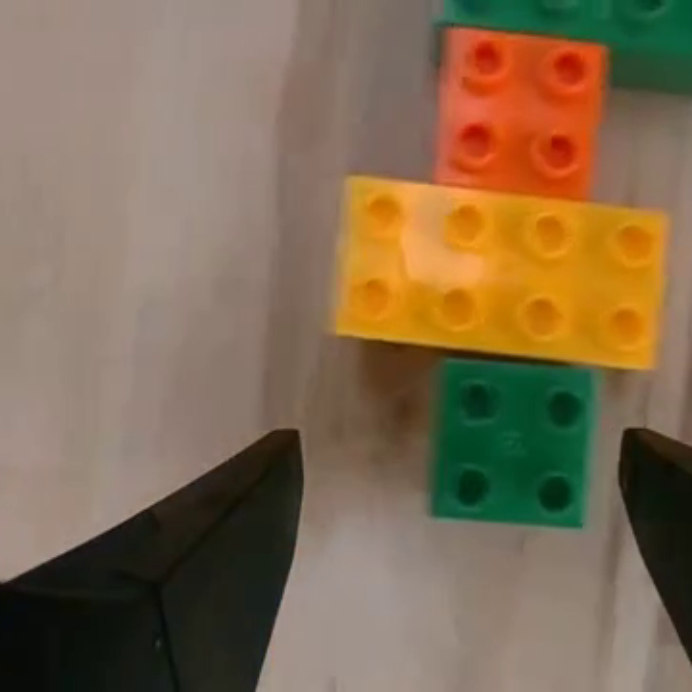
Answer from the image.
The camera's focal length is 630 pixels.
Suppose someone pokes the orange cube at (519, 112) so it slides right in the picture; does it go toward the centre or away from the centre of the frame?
away from the centre
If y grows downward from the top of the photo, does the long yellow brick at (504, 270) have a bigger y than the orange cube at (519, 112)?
yes
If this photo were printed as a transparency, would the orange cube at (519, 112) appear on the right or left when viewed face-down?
left
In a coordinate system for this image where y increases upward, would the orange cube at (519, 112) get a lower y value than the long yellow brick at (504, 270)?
no
